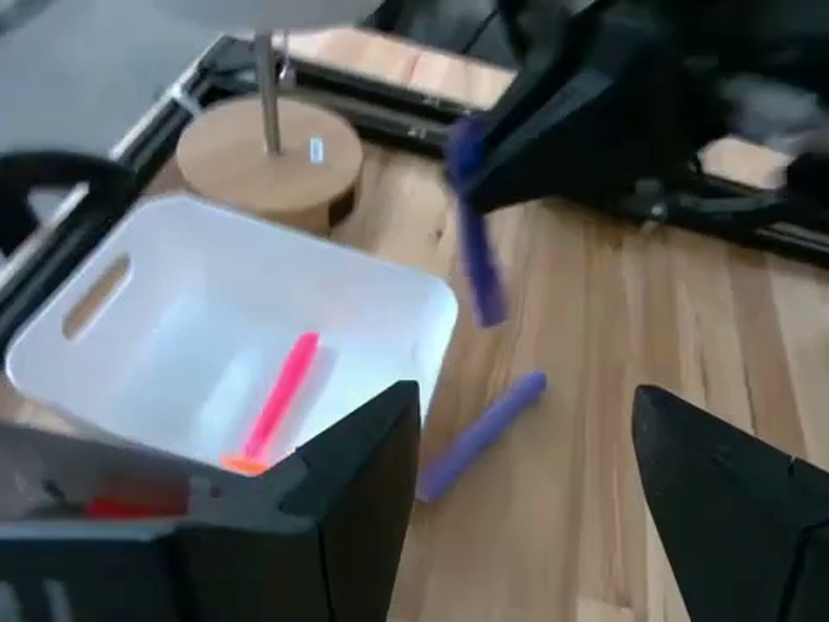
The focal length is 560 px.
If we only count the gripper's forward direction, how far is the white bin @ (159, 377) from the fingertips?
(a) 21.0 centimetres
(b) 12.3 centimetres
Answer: a
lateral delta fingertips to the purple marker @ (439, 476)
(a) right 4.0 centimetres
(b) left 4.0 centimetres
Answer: b
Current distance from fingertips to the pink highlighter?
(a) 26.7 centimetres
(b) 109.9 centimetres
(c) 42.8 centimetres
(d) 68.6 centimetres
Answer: a
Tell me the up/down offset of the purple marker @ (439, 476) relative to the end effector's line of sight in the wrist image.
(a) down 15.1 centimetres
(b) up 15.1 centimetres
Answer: a
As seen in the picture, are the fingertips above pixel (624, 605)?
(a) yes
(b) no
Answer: a
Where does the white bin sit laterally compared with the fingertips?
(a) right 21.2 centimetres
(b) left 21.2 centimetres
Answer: b
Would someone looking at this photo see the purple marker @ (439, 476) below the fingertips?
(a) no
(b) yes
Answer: b
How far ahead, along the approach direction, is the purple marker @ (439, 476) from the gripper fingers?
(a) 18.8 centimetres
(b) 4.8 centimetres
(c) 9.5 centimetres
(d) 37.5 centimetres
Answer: a
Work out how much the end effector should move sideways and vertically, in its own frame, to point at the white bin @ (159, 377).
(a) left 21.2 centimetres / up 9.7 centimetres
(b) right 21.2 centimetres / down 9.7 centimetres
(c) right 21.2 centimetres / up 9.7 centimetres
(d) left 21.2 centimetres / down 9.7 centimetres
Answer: d
